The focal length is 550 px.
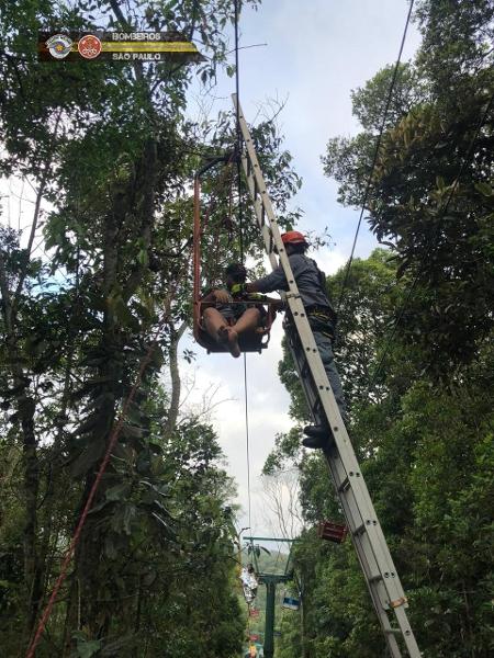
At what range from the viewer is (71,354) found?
4484 millimetres

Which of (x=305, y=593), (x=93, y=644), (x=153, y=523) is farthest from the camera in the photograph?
(x=305, y=593)

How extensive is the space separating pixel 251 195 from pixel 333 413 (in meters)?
2.00

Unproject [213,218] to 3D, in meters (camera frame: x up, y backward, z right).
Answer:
(1.32, -6.62, -0.40)

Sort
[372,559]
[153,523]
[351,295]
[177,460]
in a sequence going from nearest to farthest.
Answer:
[372,559] → [153,523] → [177,460] → [351,295]

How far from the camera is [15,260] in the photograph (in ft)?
17.3

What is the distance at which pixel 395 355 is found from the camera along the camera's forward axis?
7371mm

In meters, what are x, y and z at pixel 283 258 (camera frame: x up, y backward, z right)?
(0.44, -3.45, 0.23)

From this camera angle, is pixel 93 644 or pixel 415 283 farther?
pixel 415 283

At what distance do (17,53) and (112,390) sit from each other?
113 inches

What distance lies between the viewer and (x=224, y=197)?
5746mm

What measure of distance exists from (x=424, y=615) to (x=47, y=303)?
6199 mm

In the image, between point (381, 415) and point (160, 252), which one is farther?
point (381, 415)

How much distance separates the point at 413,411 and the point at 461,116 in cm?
517

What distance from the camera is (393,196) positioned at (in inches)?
231

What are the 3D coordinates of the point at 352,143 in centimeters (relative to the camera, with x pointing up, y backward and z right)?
(424, -1262, 241)

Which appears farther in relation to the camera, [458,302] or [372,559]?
[458,302]

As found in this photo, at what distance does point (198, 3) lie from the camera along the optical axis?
197 inches

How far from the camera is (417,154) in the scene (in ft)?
18.6

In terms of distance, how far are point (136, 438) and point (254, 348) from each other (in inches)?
44.1

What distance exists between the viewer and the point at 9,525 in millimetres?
5941

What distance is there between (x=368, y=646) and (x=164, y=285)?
724cm

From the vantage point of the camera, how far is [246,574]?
46.1ft
